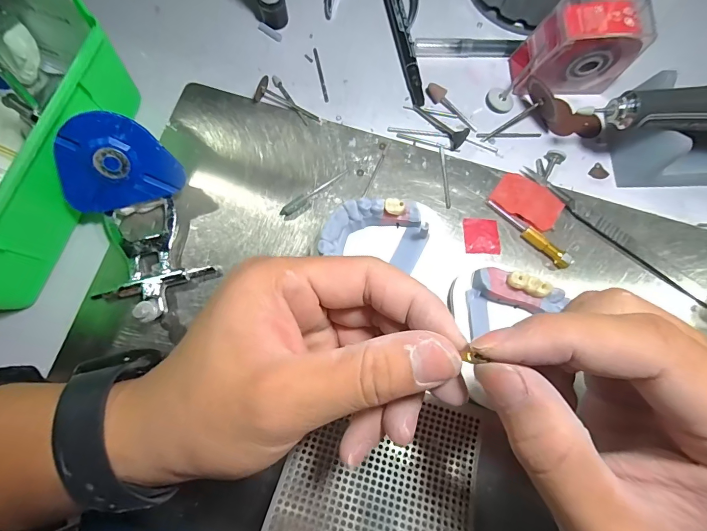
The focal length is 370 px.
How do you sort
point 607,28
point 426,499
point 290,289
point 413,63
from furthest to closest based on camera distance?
1. point 413,63
2. point 607,28
3. point 426,499
4. point 290,289

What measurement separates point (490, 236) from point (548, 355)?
0.138m

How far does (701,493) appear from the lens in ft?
0.345

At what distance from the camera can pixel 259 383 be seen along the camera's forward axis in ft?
0.403

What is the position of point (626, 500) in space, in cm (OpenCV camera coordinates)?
(7.9, 6.8, 10.8)

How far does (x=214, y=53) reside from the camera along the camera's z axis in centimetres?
26.6

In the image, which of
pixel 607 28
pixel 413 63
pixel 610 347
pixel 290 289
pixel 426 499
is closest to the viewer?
pixel 610 347

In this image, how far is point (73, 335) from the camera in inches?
8.90

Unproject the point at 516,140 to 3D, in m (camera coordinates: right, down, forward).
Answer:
(0.111, -0.085, 0.254)

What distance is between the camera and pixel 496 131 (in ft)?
0.837

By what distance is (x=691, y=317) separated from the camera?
0.749 feet

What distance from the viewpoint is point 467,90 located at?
0.262 metres

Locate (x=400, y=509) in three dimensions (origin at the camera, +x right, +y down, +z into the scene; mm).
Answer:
(23, 120, 184)

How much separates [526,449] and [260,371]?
0.086 meters

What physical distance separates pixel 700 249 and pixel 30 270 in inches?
16.18

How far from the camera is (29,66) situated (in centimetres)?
22.9

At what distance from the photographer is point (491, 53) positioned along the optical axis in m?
0.265

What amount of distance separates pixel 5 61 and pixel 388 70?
0.235 metres

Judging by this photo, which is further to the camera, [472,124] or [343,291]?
[472,124]

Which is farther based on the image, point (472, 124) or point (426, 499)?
point (472, 124)

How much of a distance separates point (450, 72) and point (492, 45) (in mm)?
34

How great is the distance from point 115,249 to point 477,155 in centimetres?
24.4

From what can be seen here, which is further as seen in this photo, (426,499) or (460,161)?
(460,161)
